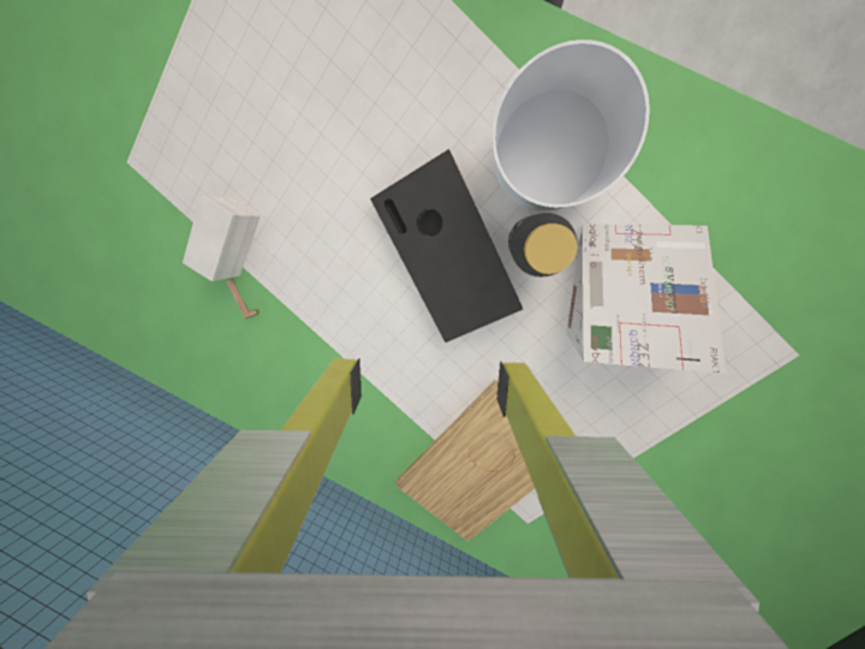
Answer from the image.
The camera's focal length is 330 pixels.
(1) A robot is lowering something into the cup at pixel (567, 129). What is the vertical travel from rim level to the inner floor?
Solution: Roughly 3 inches
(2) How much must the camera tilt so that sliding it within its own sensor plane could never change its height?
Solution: Roughly 20 degrees
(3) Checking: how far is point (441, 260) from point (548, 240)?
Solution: Roughly 5 inches
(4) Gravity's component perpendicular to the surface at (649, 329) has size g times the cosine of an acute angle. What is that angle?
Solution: Roughly 34 degrees
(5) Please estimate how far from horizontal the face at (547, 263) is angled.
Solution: Roughly 0 degrees
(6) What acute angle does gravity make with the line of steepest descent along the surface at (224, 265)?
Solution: Roughly 1 degree
